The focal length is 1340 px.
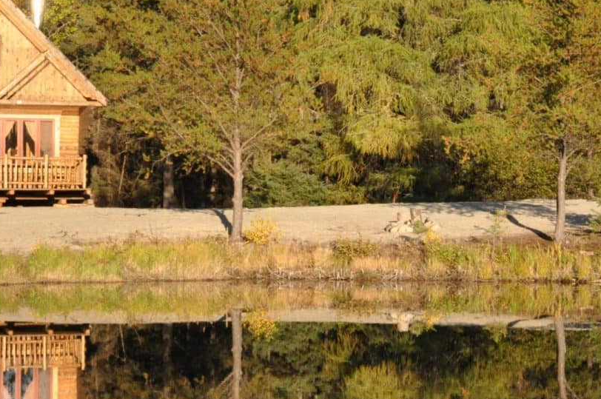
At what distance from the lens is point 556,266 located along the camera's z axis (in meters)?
31.9

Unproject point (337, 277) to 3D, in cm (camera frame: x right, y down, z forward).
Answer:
(89, 188, 3231)

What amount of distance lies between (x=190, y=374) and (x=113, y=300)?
9321 millimetres

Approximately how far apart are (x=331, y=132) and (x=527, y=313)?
2242 cm

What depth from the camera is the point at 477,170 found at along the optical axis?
1802 inches

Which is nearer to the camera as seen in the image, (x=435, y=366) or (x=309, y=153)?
(x=435, y=366)

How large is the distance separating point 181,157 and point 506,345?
31.2 metres

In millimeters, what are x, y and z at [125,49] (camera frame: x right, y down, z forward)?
(-6446, -5558, 50109)

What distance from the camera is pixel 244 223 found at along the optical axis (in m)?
37.4

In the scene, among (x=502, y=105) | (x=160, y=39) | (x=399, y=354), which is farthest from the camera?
(x=502, y=105)

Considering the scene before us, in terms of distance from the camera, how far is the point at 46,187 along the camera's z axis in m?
42.8

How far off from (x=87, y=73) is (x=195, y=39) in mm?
18222

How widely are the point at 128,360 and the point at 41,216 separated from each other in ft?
55.5

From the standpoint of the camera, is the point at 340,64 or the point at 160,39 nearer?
the point at 160,39

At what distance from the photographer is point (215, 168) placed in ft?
170

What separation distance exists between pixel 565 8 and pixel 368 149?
47.7 ft

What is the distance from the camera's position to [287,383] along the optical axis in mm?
19587

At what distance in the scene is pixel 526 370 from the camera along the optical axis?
20.2 metres

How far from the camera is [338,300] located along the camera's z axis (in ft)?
96.7

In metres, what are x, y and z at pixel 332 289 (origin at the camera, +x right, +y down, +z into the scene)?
(0.76, 2.11, 31.68)

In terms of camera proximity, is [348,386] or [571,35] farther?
[571,35]

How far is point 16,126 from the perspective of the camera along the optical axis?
4451 centimetres

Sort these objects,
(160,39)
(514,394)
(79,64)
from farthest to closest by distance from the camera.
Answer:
(79,64)
(160,39)
(514,394)
